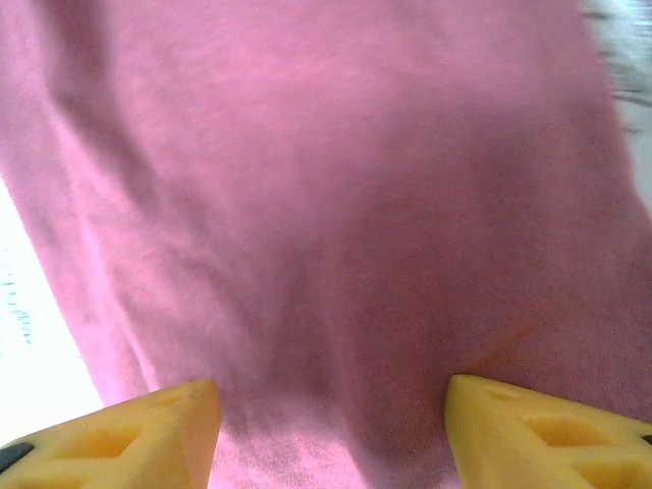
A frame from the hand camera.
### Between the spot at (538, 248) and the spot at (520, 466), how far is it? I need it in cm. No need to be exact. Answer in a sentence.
From the spot at (520, 466) to the spot at (538, 248) it is 4 cm.

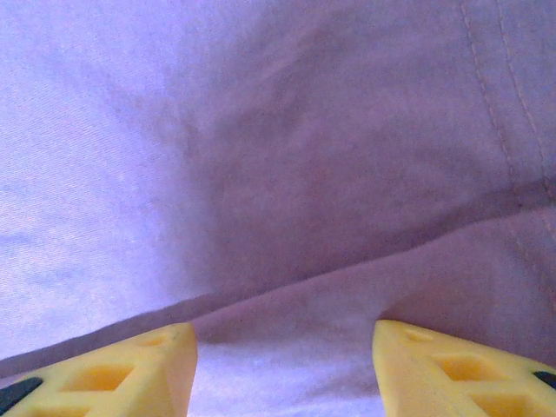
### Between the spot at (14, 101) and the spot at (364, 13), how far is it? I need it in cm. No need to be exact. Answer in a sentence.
From the spot at (364, 13) to the spot at (14, 101) it is 12 cm.

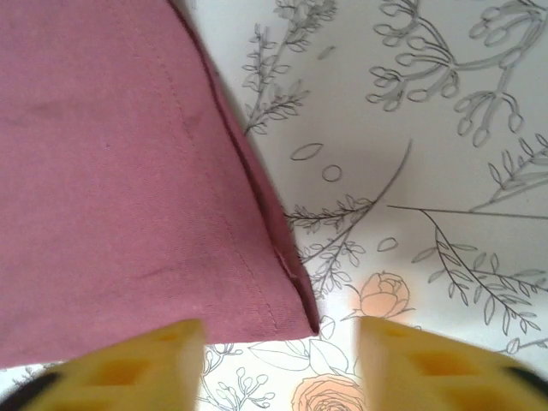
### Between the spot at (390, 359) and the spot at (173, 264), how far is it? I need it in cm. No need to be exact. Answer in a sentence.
From the spot at (173, 264) to the spot at (390, 359) it is 10 cm.

